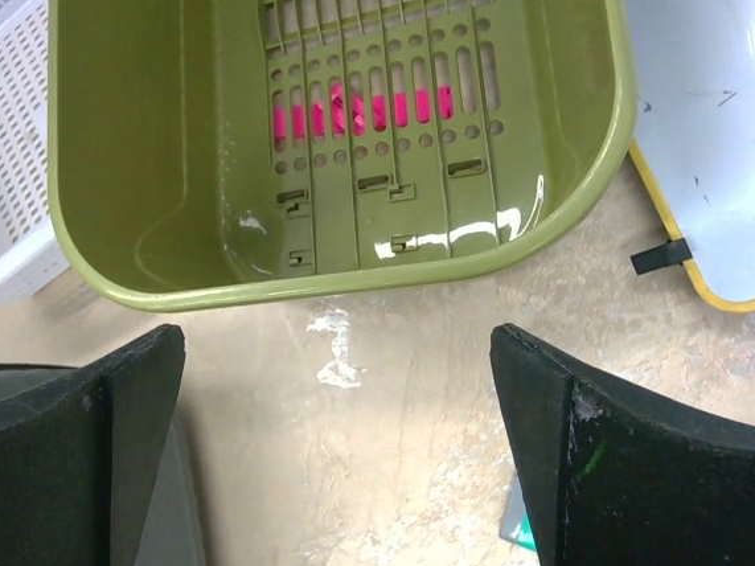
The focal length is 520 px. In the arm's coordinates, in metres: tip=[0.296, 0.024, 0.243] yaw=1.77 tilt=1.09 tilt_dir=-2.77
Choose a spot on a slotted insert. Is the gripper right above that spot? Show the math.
Slotted insert: pixel (373, 87)
Spot straight below the gripper: (445, 355)
Offset right in the picture ≈ -0.041 m
Offset up in the picture ≈ 0.196 m
Picture right, in the arm's axes = (cos(yaw), sin(yaw)) = (cos(1.77), sin(1.77)) = (-0.198, 0.980)
Picture up, in the arm's axes = (-sin(yaw), cos(yaw)) = (-0.980, -0.198)
Move = offset right × picture right + offset up × picture up = -0.041 × (-0.198, 0.980) + 0.196 × (-0.980, -0.198) = (-0.184, -0.079) m
Target = tip + move = (0.296, 0.024) + (-0.184, -0.079) = (0.112, -0.055) m
Distance to move = √((-0.184)² + (-0.079)²) = 0.200 m
Lined up (within 0.02 m)? 0.200 ≥ 0.02, so no
